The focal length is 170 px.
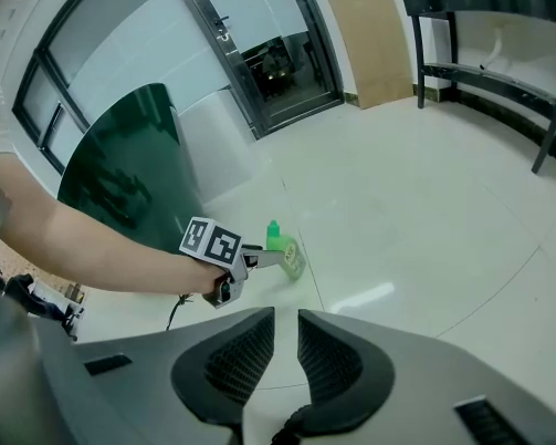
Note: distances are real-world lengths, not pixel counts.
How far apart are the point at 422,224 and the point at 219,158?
3.464ft

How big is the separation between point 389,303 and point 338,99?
1.821 m

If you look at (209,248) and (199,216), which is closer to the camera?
(209,248)

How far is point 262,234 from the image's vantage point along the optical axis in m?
0.738

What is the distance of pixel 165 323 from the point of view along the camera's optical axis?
2.136 feet

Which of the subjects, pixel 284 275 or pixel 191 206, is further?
pixel 191 206

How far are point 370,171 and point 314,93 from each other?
126.5 cm

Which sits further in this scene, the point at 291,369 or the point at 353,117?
the point at 353,117

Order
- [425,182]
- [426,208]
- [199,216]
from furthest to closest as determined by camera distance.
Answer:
[199,216], [425,182], [426,208]

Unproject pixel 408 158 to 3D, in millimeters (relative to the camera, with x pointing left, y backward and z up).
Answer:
(-625, -646, 314)

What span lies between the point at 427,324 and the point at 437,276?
5.58 inches

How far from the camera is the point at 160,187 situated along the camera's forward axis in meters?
0.498

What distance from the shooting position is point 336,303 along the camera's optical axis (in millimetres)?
437

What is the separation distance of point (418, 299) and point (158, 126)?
932 mm

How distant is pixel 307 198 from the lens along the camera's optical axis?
2.458ft

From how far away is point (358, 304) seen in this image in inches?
16.07

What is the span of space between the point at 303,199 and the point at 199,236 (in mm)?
568

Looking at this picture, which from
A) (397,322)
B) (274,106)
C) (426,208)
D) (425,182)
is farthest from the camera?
(274,106)

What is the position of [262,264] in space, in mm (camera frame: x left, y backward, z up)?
(34, -353, -90)

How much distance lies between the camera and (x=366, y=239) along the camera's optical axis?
20.26 inches

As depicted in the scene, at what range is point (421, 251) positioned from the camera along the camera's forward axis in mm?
405

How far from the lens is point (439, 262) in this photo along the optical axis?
359 mm

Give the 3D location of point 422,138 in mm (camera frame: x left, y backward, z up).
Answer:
(-797, -685, 474)
